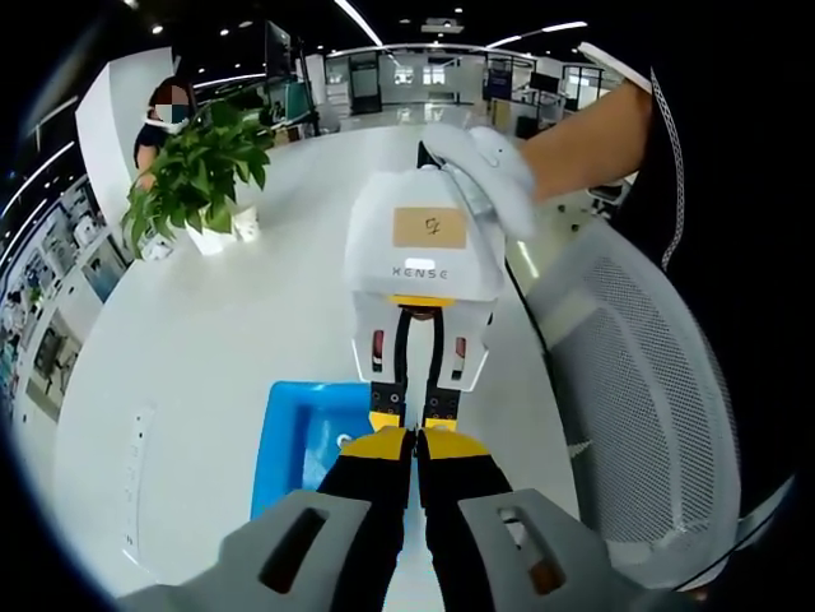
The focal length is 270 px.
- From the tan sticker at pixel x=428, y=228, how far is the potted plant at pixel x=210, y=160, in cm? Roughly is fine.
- 51 centimetres.
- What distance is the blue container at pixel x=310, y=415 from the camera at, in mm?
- 265 millimetres.
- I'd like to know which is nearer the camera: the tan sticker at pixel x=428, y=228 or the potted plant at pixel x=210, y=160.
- The tan sticker.
